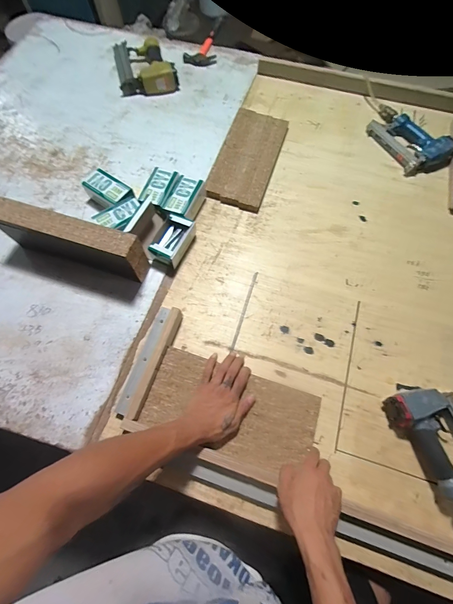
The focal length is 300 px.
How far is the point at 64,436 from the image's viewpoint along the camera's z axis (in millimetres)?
549

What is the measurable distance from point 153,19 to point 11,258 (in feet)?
7.334

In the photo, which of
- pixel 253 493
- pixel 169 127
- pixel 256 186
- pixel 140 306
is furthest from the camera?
pixel 169 127

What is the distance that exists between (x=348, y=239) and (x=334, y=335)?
0.240 meters

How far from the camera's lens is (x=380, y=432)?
1.815 ft

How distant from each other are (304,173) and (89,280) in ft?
1.956

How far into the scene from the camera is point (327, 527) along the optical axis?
392 mm

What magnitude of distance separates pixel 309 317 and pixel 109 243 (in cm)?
43.1

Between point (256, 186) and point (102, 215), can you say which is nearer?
point (102, 215)

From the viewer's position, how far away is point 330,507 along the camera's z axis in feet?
1.363

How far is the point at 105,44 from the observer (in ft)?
3.264

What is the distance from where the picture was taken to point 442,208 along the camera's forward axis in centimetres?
72.9

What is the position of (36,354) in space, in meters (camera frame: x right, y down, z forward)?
(-0.386, 0.107, 0.604)

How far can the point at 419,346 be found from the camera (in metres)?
0.613

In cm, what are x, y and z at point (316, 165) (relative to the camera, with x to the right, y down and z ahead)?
(23.9, -36.1, 78.6)

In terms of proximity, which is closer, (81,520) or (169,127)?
(81,520)

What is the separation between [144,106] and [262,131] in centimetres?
35.4

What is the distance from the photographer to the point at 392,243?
697 mm

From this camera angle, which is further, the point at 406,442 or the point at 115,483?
the point at 406,442

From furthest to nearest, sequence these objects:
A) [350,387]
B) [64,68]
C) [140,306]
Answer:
[64,68] → [140,306] → [350,387]

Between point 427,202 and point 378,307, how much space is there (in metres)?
0.326

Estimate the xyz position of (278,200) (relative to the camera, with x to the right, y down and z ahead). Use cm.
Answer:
(13.0, -25.5, 74.7)

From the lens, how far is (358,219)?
2.367 feet
